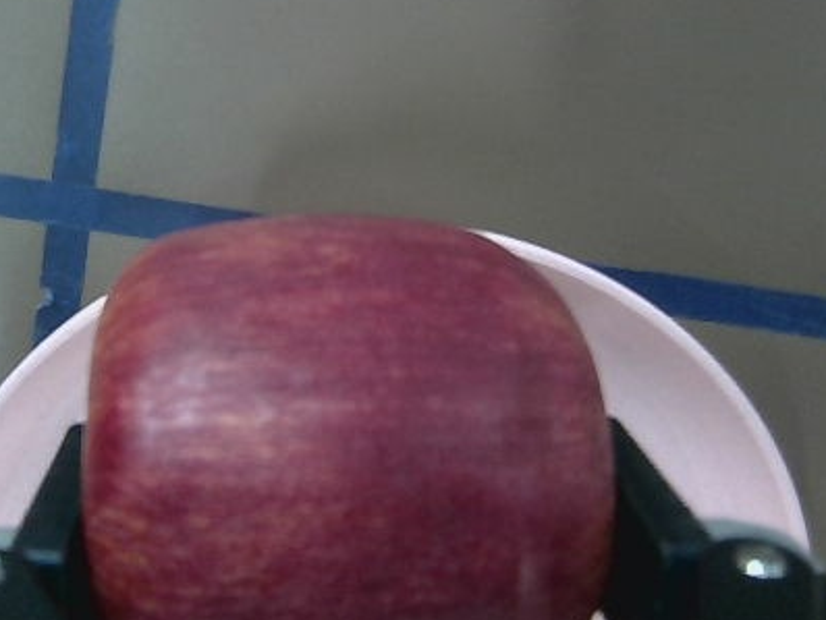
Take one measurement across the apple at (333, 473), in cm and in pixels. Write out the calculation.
Physical size ≈ 6.9 cm
Edges: (84, 473), (613, 473)
Apparent size = 613 - 84 = 529 px
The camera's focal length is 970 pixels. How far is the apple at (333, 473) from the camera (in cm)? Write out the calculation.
Distance = focal length * physical size / apparent size = 970 * 6.9 / 529 = 12.7 cm
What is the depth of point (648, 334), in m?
0.20
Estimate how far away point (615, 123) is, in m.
0.21
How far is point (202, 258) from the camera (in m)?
0.14
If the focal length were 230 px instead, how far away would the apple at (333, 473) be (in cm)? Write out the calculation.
Distance = focal length * physical size / apparent size = 230 * 6.9 / 529 = 3.0 cm
